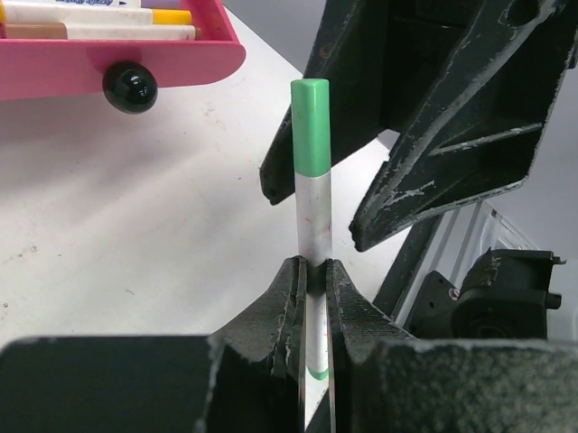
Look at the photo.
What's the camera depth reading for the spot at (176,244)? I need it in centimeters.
33.3

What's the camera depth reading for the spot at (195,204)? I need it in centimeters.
36.3

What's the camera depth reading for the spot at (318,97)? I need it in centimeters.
11.6

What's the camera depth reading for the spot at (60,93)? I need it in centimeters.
24.3

